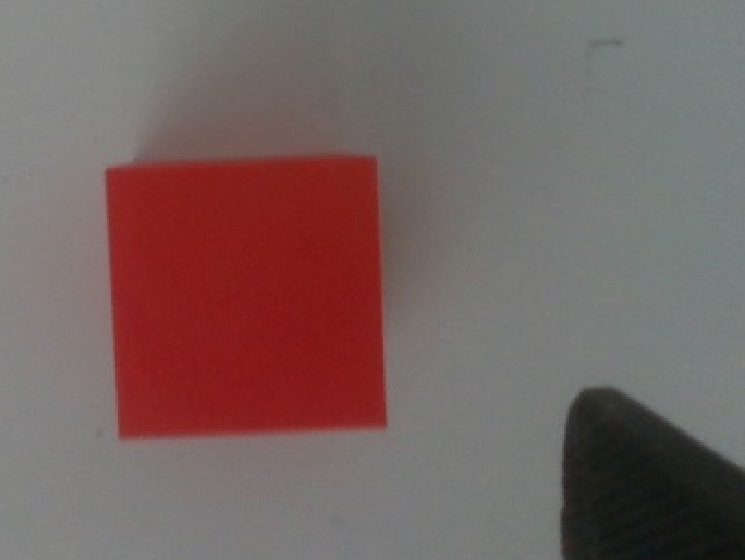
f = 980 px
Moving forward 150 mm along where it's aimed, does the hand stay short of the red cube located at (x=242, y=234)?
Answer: No
